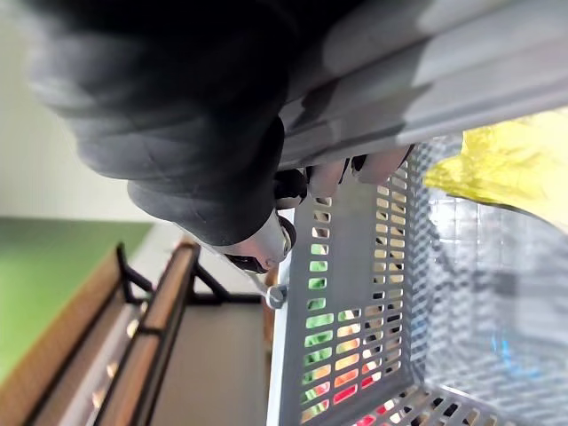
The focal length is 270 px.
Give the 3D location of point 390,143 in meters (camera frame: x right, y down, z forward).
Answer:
(0.032, -0.023, 0.076)

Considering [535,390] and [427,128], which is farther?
[535,390]

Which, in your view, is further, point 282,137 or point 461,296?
point 461,296

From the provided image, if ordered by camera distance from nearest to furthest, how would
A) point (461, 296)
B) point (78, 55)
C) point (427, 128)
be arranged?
point (78, 55)
point (427, 128)
point (461, 296)

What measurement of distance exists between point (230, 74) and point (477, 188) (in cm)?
22.9

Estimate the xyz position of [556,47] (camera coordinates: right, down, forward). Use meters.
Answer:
(0.046, -0.029, 0.043)

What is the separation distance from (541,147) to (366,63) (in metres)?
0.22

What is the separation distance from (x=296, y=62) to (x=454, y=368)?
313 mm

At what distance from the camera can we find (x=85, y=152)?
6.1 cm

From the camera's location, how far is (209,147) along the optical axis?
5.6 cm

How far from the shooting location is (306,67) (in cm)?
6.6

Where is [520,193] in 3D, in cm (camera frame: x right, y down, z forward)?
(18.9, -2.3, 20.7)

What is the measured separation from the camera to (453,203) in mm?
261

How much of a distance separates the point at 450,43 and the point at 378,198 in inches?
7.60

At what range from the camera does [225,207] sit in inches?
2.92

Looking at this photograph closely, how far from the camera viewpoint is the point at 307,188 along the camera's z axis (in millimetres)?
126

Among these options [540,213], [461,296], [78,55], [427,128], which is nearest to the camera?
[78,55]

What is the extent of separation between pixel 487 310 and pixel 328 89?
28.0 cm

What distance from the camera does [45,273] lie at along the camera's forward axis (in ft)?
4.83

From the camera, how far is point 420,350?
282 millimetres

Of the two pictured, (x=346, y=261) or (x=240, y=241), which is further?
(x=346, y=261)

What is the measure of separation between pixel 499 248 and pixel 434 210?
0.206 ft

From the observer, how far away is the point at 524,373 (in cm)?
21.6
